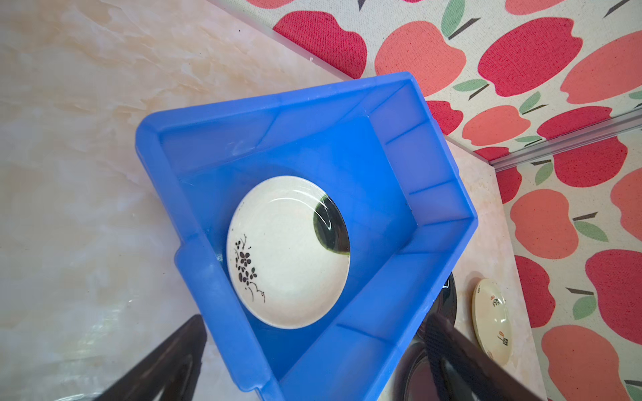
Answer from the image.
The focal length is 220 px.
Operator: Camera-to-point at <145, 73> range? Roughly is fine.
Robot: 231 mm
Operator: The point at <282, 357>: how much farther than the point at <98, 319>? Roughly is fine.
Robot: 61 mm
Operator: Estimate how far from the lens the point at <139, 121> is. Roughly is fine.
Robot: 218 mm
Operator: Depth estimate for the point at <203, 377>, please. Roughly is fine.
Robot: 198 mm
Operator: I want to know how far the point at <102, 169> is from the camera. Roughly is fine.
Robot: 194 mm
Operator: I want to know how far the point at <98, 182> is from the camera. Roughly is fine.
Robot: 191 mm
